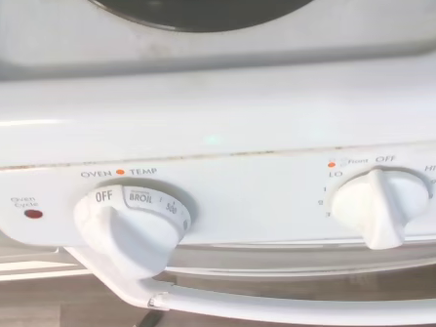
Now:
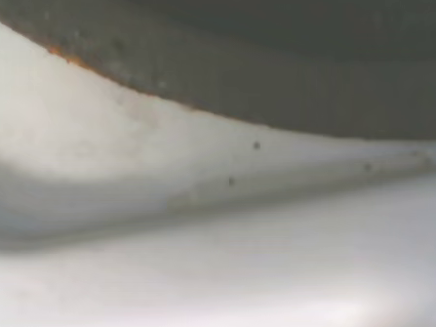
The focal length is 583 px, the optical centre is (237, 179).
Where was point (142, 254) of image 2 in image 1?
out of view
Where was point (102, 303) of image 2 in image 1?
out of view
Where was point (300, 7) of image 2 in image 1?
out of view
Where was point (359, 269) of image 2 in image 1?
out of view
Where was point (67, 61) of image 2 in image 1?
out of view
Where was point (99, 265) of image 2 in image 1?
out of view
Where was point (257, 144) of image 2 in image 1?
out of view
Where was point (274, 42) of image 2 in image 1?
out of view
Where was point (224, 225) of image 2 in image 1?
out of view
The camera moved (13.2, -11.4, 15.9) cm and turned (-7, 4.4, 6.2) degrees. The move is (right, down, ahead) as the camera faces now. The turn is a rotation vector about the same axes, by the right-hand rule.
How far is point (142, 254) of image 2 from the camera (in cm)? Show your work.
In image 1: out of view, so can't triangulate
Depth ≈ 10.0 cm
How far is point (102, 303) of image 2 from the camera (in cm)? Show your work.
In image 1: out of view, so can't triangulate
Depth ≈ 9.9 cm
